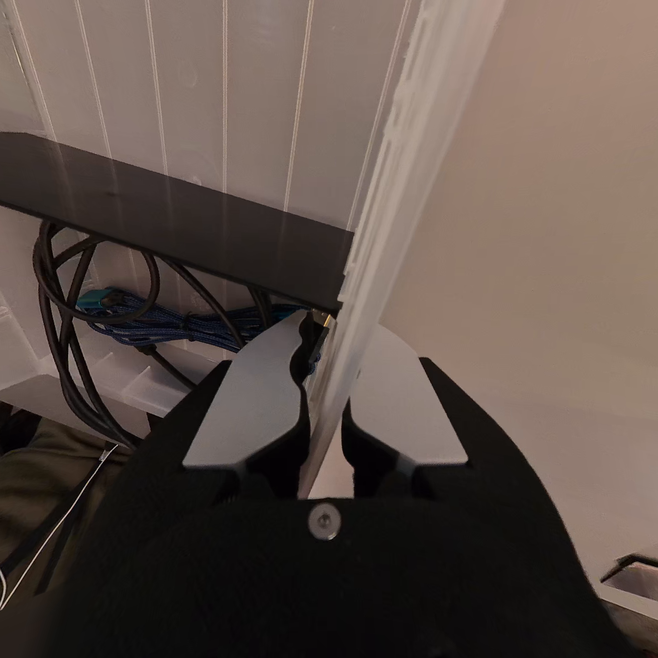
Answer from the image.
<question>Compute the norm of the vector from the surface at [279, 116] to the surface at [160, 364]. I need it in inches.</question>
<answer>I'd say 7.9in.</answer>
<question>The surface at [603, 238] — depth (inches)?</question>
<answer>It's about 4.7in away.</answer>
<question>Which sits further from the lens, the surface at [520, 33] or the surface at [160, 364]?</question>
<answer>My answer is the surface at [160, 364].</answer>
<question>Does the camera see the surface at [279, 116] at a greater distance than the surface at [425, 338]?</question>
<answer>no</answer>
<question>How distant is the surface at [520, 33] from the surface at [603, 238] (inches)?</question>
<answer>They're about 3.4in apart.</answer>
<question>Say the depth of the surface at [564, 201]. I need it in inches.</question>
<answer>4.5in.</answer>
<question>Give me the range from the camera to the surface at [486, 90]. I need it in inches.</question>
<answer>Its depth is about 4.1in.</answer>
